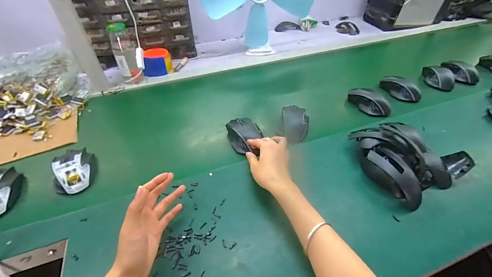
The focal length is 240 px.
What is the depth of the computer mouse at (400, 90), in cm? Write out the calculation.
Opposite edges: (380, 80), (421, 98)
Physical span ≈ 12.9 cm
Apparent span = √((421 − 380)² + (98 − 80)²) = 45 px
Distance = focal length × physical span ÷ apparent span = 240 × 12.9 ÷ 45 = 68.8 cm
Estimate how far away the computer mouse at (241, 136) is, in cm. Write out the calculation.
Opposite edges: (244, 117), (244, 154)
Physical span ≈ 8.5 cm
Apparent span = 154 − 117 = 37 px
Distance = focal length × physical span ÷ apparent span = 240 × 8.5 ÷ 37 = 55.1 cm
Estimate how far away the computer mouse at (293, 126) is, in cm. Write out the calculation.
Opposite edges: (293, 105), (293, 143)
Physical span ≈ 9.3 cm
Apparent span = 143 − 105 = 38 px
Distance = focal length × physical span ÷ apparent span = 240 × 9.3 ÷ 38 = 58.7 cm
